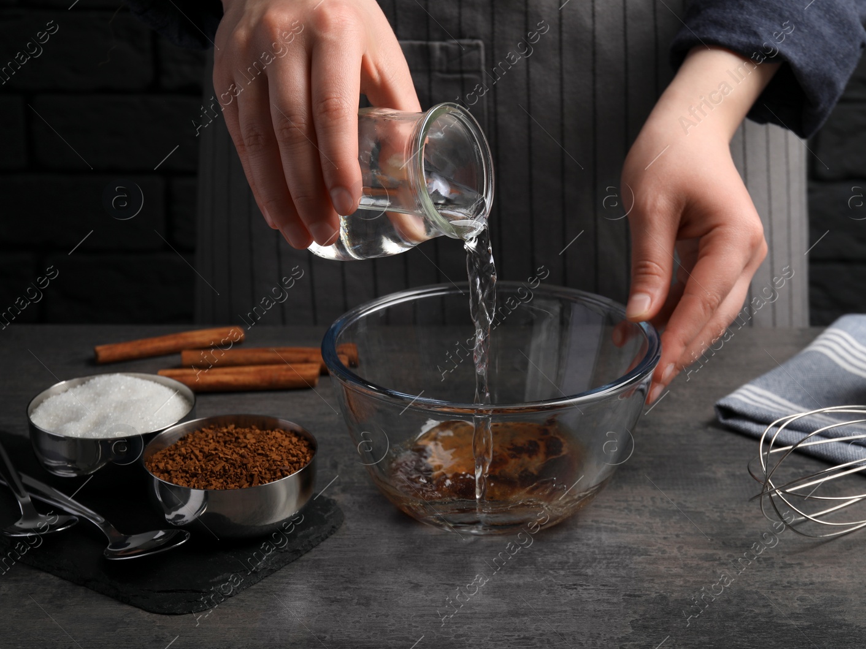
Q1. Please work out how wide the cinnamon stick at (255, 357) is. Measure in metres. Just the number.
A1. 0.011

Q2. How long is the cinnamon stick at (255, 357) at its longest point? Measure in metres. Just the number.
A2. 0.127

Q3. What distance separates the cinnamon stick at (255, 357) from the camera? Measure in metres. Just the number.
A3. 0.931

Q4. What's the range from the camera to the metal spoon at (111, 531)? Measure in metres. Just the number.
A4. 0.710

